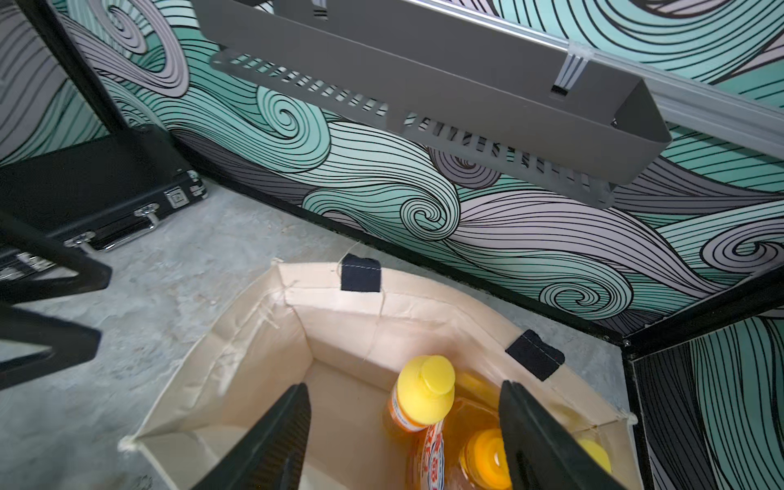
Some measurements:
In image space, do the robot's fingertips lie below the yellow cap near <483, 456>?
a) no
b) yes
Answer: a)
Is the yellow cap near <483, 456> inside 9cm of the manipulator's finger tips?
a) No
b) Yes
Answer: a)
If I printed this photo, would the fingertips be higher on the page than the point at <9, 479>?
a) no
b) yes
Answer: b)
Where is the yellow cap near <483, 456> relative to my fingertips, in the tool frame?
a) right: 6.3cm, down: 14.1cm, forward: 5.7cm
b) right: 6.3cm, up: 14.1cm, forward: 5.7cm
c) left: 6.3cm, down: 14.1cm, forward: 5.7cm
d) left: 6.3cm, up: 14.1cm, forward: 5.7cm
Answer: a)
